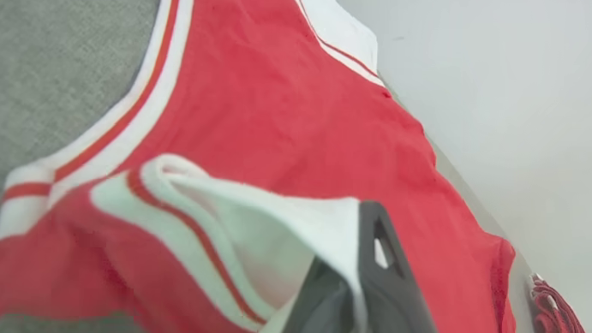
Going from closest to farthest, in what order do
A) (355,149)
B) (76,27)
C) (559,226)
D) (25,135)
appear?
(25,135) < (76,27) < (355,149) < (559,226)

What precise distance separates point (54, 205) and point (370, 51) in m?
0.286

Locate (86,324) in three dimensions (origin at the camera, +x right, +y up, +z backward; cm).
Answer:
(-6.4, -4.9, -13.3)

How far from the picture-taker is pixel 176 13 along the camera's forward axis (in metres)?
0.209

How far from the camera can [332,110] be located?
0.881 ft

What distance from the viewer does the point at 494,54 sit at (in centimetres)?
58.7

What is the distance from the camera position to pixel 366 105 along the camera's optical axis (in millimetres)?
304

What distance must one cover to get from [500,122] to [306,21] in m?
0.497

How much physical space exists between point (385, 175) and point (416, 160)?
0.050 meters

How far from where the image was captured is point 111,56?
177 mm

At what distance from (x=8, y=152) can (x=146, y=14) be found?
9.2 cm

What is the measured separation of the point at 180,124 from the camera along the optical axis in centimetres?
18.4

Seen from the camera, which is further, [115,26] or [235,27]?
[235,27]

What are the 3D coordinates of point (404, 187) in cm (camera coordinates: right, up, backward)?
(8.2, -1.5, -30.4)

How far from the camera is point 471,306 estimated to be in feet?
1.078

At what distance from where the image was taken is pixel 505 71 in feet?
1.971

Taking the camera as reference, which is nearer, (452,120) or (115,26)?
(115,26)

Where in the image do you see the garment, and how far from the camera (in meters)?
[285, 118], 0.226 meters
